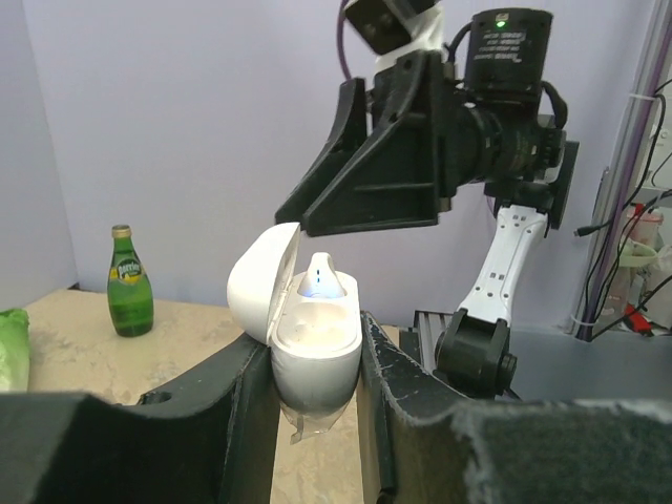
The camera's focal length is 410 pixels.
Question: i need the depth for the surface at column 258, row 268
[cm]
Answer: ~10.6cm

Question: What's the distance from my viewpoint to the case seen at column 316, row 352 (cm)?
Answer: ~10.0cm

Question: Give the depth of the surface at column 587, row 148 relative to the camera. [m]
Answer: ~0.665m

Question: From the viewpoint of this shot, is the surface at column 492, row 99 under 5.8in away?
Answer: no

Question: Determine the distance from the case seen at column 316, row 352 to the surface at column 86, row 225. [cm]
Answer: ~91.8cm

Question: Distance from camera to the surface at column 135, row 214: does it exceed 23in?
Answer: yes

